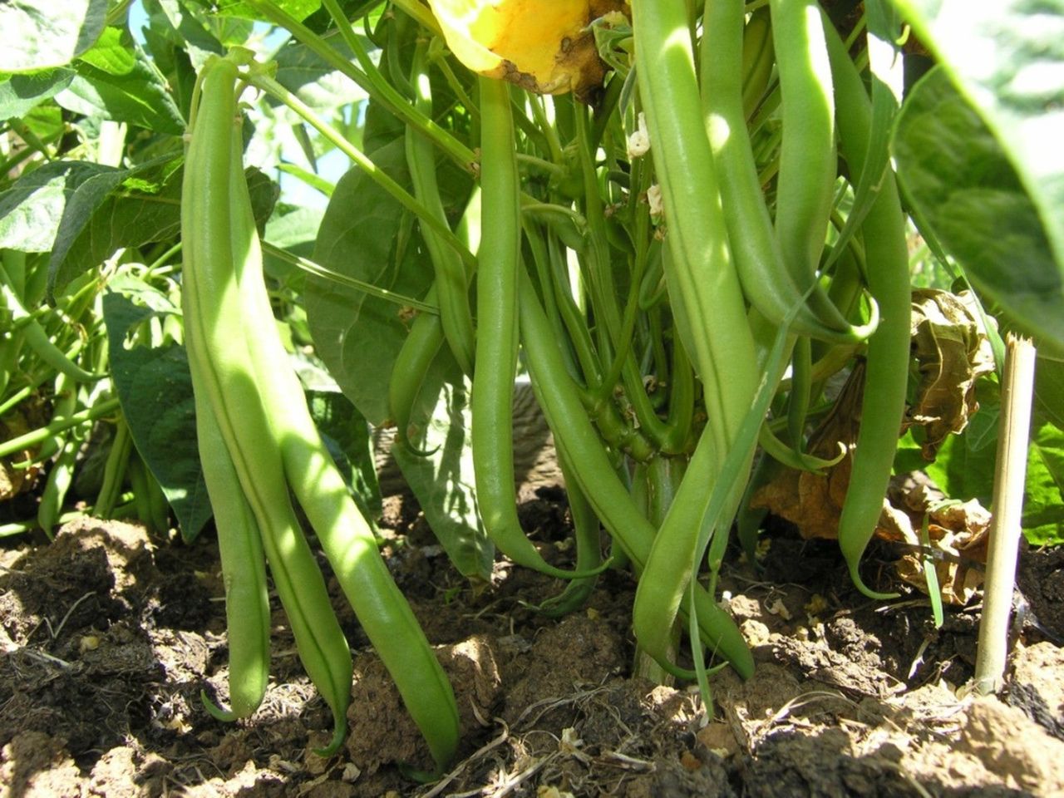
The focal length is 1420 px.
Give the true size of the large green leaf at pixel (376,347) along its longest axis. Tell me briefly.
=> Around 11.0 centimeters long.
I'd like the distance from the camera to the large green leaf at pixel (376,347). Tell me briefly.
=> Close to 37.9 centimeters.
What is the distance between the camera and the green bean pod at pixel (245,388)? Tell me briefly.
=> About 28.3 centimeters.
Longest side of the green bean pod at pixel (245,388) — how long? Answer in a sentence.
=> That's around 14.2 centimeters.
